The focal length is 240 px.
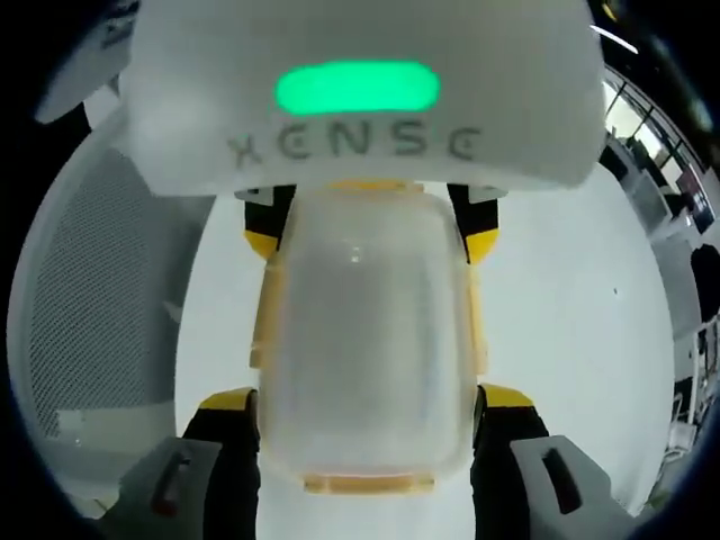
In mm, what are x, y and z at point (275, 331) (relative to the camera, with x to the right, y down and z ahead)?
(-57, 35, 143)

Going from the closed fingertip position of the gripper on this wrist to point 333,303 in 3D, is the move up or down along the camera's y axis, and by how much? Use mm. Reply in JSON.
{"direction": "up", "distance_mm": 38}

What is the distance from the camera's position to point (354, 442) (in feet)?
0.405

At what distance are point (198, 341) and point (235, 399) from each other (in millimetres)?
122

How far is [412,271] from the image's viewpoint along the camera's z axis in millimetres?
169

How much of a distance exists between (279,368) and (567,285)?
327 mm

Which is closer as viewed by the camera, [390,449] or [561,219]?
[390,449]

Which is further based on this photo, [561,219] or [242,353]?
[561,219]

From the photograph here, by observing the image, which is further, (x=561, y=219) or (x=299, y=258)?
(x=561, y=219)

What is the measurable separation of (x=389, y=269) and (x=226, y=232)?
16.5 cm

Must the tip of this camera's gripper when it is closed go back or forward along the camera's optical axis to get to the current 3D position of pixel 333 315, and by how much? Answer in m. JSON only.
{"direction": "forward", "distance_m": 0.025}

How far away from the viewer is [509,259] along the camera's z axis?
0.733ft

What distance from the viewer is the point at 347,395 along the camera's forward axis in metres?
0.135

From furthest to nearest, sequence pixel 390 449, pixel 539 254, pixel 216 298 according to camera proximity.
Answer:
pixel 539 254 → pixel 216 298 → pixel 390 449

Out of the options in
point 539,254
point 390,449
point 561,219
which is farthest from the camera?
point 561,219

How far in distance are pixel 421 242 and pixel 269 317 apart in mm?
123

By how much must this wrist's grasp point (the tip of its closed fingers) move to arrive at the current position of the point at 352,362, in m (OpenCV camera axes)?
(-0.018, -0.002, 0.015)

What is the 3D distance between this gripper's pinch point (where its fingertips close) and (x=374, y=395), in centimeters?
2.0

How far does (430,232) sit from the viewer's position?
7.13 inches

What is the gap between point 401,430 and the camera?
0.128 metres

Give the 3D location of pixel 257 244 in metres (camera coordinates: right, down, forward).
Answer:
(-0.066, -0.020, 0.135)

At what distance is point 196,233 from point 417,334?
24.9 cm

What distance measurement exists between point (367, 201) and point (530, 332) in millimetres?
202

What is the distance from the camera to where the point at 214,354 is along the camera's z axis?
0.163 metres

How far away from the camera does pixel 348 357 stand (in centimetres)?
14.3

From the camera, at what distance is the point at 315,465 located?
115 mm

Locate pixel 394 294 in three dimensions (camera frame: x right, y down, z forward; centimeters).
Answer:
(2.1, 1.2, 16.2)
